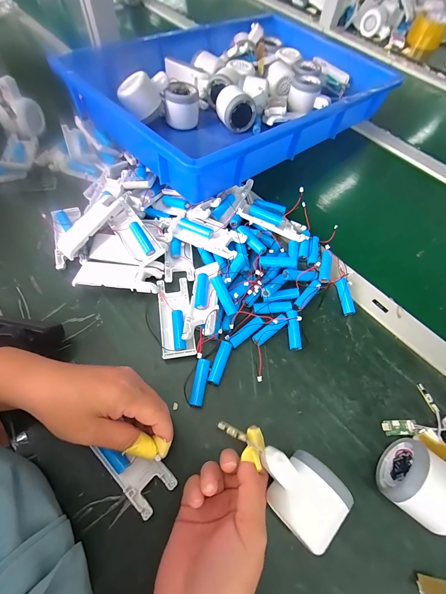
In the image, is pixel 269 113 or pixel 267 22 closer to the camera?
pixel 269 113

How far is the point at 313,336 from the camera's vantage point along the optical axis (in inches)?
13.98

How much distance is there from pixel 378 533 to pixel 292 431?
113 millimetres

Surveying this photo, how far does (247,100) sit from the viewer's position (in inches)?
18.08

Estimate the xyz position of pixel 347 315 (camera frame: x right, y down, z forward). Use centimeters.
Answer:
(16.6, 2.5, 36.9)

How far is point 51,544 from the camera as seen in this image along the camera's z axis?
8.14 inches

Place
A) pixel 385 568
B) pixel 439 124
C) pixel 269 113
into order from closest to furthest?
pixel 385 568, pixel 269 113, pixel 439 124

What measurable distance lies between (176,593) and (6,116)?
646mm

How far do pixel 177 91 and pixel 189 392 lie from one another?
47.9 centimetres

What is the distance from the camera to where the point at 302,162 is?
50.1cm

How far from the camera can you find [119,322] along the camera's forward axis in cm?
34.8

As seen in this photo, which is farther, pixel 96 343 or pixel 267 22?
pixel 267 22

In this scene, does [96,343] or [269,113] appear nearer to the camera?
[96,343]

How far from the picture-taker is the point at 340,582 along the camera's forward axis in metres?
0.24

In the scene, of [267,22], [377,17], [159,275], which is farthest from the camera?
[377,17]

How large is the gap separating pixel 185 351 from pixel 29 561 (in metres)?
0.20

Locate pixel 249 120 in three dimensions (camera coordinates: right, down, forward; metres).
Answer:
(0.047, -0.306, 0.479)

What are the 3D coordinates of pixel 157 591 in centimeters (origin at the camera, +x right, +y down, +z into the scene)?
(-4.5, 20.3, 19.0)

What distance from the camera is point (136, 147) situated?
477mm

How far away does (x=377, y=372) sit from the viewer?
1.105ft

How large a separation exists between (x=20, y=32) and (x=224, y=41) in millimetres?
565

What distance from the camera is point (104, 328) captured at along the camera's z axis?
13.50 inches

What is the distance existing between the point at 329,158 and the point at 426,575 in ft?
1.95
